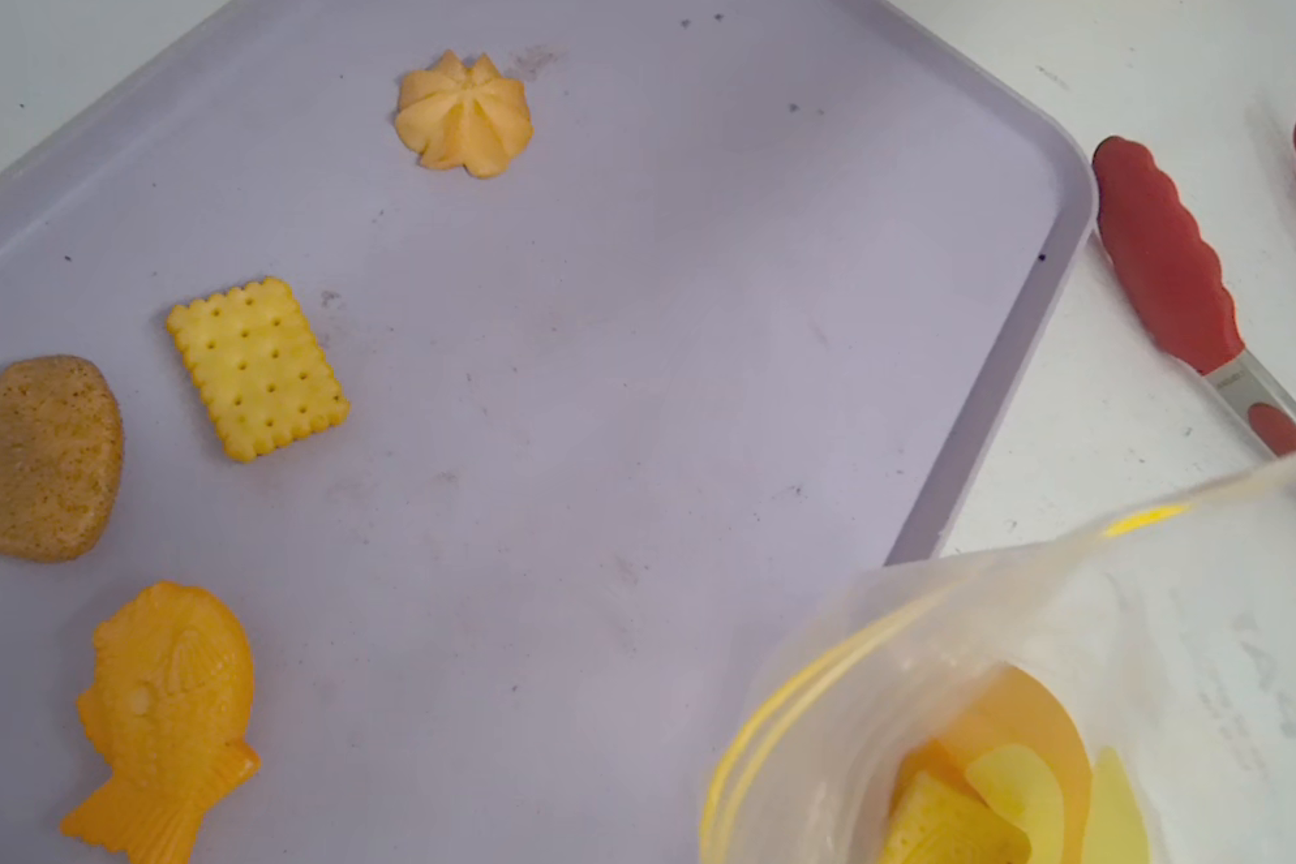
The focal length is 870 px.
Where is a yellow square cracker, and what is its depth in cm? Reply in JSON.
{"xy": [258, 368], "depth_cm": 25.8}
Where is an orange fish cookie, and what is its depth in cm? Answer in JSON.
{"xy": [163, 727], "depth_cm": 21.5}
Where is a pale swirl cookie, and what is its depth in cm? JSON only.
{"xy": [466, 110], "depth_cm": 30.4}
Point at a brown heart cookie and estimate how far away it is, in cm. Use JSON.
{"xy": [12, 456], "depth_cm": 23.3}
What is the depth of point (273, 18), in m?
0.309
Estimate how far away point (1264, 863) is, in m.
0.283
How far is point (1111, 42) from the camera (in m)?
0.408
